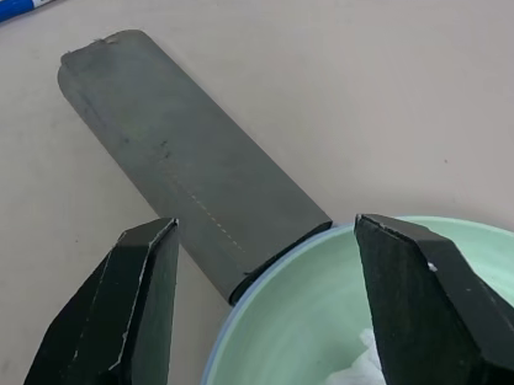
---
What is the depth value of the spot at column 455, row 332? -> roughly 6.4 centimetres
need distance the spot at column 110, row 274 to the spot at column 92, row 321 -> roughly 0.9 centimetres
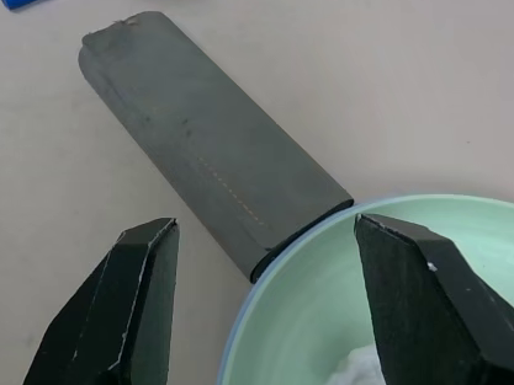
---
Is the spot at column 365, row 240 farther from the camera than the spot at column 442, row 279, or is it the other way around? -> the spot at column 365, row 240
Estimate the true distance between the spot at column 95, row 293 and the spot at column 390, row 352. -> roughly 5.3 centimetres
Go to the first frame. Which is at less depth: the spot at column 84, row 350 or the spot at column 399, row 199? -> the spot at column 84, row 350
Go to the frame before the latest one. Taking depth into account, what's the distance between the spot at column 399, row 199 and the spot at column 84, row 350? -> roughly 16.8 centimetres
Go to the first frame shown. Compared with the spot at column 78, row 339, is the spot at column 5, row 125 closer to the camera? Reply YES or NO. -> NO
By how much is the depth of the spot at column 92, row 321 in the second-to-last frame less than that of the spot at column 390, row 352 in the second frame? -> 2.7 centimetres
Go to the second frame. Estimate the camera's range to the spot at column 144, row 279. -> roughly 6.7 centimetres
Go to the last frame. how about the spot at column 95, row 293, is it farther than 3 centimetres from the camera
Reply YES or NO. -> YES
